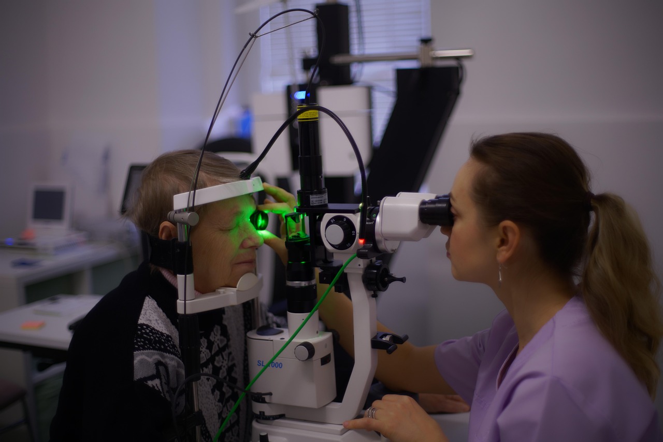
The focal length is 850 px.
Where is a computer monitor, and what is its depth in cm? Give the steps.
Location: (49, 207)
Edges: (43, 229), (57, 183)
Apparent span = sqrt((57 - 43)^2 + (229 - 183)^2) = 48 px
Real span: about 20.2 cm
Distance from the camera = focal length * real span / apparent span = 850 * 20.2 / 48 = 357.7 cm
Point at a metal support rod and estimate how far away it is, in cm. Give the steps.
Location: (400, 56)
Edges: (329, 59), (473, 52)
Apparent span = sqrt((473 - 329)^2 + (59 - 52)^2) = 144 px
Real span: about 41.3 cm
Distance from the camera = focal length * real span / apparent span = 850 * 41.3 / 144 = 243.8 cm
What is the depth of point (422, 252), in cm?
334.0
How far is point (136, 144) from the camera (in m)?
3.702
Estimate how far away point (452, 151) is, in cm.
326.4
